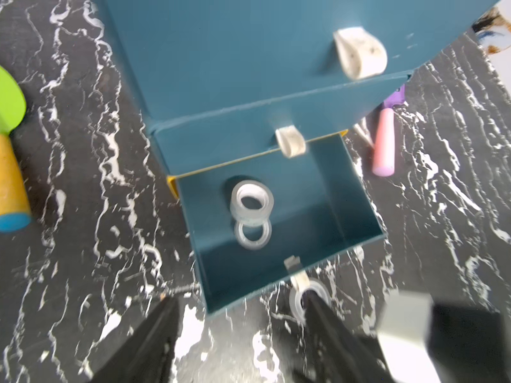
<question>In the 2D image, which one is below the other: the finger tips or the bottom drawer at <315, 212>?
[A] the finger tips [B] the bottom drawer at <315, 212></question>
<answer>A</answer>
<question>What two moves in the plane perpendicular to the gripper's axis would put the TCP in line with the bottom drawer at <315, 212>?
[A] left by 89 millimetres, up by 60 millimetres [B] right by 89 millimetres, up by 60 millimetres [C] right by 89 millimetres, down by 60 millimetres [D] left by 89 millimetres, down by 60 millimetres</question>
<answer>C</answer>
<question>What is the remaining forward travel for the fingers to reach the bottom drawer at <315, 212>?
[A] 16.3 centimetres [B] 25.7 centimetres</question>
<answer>A</answer>
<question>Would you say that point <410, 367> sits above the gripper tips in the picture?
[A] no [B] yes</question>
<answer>A</answer>
